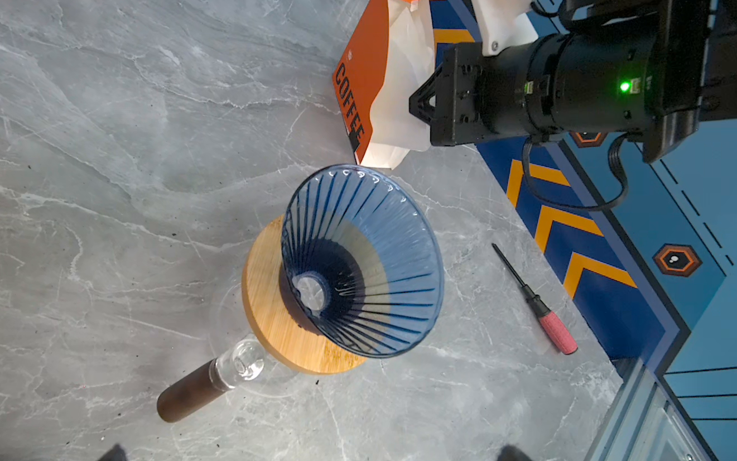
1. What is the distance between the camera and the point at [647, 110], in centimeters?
About 22.6 cm.
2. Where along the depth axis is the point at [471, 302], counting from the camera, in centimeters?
About 47.9 cm.
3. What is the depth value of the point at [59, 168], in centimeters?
About 27.6 cm.
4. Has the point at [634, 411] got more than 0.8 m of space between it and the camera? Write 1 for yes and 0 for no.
0
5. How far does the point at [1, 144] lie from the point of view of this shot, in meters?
About 0.260 m.
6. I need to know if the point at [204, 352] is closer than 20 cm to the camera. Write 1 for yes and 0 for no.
0
